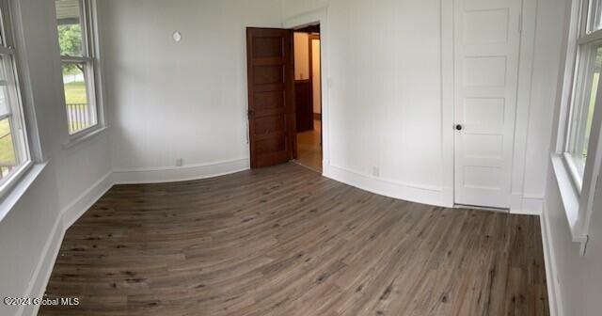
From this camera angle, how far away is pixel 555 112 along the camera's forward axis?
3.72m

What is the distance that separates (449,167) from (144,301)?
3.32m

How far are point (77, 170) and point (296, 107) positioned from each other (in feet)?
18.6

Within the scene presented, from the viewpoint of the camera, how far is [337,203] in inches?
193

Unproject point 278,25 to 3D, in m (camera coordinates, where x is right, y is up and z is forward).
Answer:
(-0.35, 2.07, 6.55)

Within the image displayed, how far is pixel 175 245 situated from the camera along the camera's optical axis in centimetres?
382

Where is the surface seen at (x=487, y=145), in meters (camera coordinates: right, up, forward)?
(1.97, 0.13, 4.40)

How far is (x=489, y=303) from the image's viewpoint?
2775 mm

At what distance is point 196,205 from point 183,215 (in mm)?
362

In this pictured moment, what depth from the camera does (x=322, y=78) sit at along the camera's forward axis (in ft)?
19.5

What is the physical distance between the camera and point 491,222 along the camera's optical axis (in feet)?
13.6

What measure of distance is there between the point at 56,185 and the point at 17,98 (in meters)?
1.11

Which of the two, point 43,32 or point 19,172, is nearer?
point 19,172

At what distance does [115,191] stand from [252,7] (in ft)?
10.8

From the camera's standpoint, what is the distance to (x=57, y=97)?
4062 millimetres

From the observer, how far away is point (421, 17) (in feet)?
14.8

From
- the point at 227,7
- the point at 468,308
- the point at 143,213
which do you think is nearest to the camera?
the point at 468,308

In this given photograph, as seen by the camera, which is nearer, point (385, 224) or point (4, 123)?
point (4, 123)

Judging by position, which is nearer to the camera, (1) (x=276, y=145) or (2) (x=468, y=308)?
(2) (x=468, y=308)

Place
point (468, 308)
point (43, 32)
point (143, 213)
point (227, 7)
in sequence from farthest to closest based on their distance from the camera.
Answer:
point (227, 7) → point (143, 213) → point (43, 32) → point (468, 308)

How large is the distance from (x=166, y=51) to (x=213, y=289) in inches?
151

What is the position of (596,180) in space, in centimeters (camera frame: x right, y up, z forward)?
(122, -9, 172)

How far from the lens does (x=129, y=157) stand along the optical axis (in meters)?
5.83
